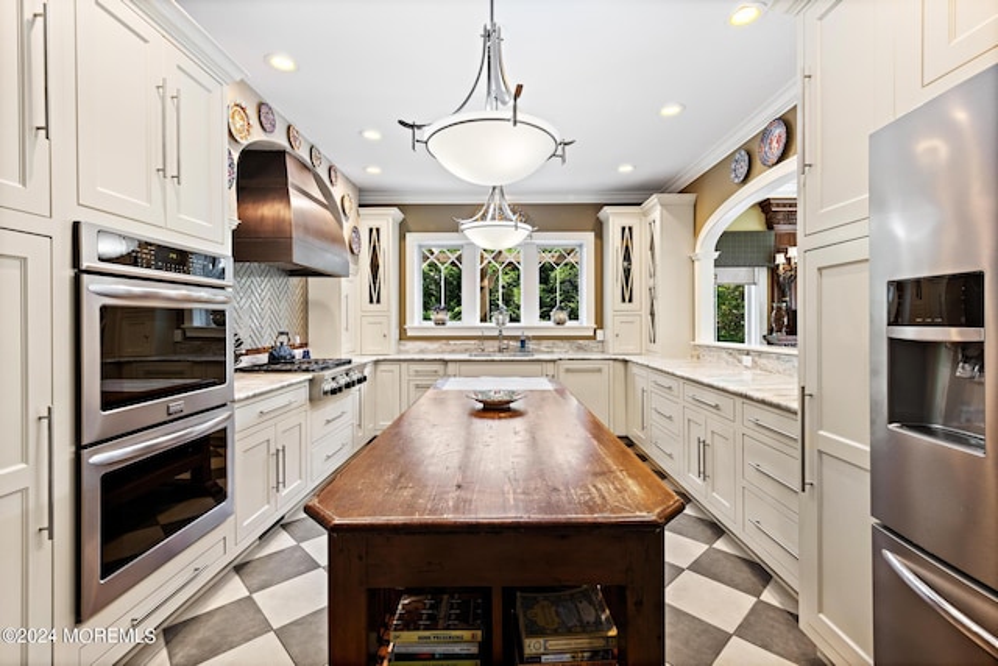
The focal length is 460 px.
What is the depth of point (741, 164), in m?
3.469
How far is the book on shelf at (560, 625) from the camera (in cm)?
110.2
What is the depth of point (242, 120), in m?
2.666
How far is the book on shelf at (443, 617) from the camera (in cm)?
111.0
